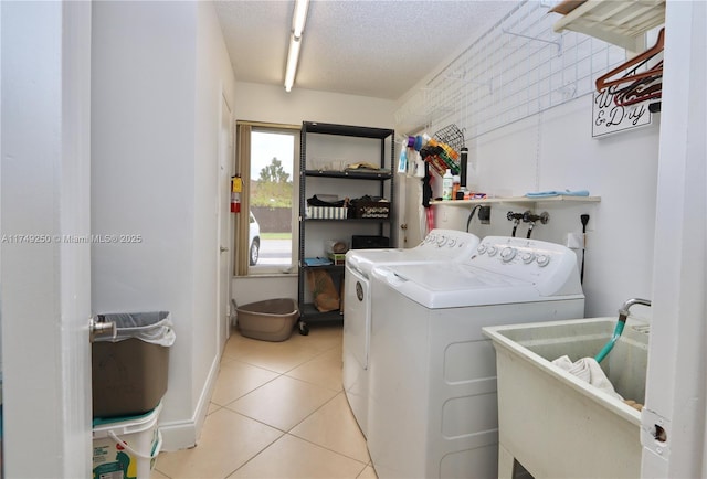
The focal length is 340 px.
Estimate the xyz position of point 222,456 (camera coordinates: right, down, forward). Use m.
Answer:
(-0.64, 1.07, 1.67)

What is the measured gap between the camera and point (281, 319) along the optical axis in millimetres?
3109

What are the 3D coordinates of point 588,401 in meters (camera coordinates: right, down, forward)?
(0.52, 0.36, 0.76)

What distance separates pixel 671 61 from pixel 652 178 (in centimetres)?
117

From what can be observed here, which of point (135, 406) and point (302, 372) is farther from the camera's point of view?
point (302, 372)

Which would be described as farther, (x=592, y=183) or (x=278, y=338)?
(x=278, y=338)

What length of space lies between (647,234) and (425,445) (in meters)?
1.11

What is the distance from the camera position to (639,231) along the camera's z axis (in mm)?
1292

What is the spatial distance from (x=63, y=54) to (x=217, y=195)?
1.98 meters

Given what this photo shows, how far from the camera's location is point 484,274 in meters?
1.50

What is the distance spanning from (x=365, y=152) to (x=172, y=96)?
8.00 feet

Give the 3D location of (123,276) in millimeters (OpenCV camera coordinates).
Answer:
(-1045, 168, 1540)

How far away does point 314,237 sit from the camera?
370cm

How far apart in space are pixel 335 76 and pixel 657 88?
103 inches

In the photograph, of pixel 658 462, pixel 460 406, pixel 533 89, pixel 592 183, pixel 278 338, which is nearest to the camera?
pixel 658 462

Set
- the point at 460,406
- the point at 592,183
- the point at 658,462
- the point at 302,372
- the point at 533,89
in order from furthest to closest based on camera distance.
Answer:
the point at 302,372 > the point at 533,89 > the point at 592,183 > the point at 460,406 > the point at 658,462

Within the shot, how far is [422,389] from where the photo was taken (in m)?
1.15

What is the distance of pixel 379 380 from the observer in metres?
1.54

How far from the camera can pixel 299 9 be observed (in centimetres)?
200

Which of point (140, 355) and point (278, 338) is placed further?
point (278, 338)

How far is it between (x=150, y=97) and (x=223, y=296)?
1.76m

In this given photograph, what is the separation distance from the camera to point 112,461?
1.33 meters

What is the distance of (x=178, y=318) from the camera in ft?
5.42
